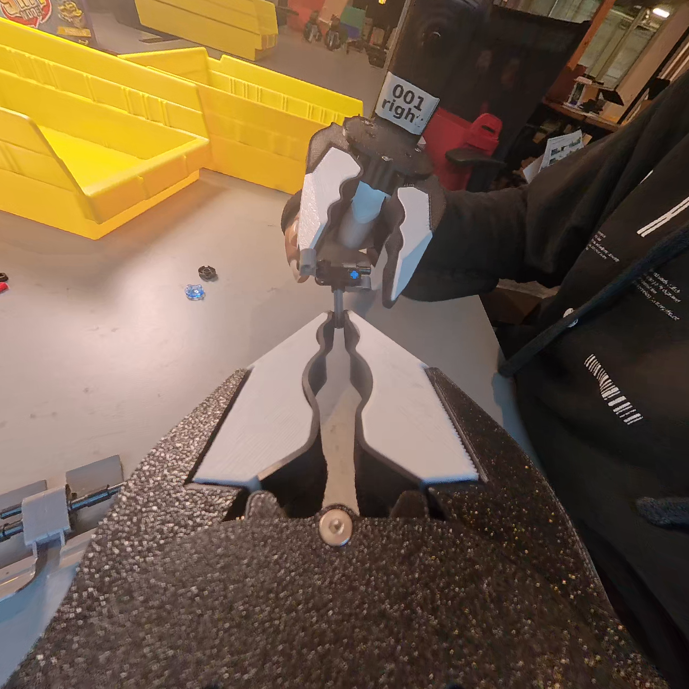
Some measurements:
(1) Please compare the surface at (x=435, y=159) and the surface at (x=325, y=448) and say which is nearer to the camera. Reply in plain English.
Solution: The surface at (x=325, y=448) is nearer.
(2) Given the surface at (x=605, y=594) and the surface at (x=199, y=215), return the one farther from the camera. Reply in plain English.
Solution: The surface at (x=199, y=215) is the farther one.
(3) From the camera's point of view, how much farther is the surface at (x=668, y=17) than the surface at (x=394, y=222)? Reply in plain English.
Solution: by 345.6 centimeters
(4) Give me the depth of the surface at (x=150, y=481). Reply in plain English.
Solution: Somewhere near 6.3 centimeters.
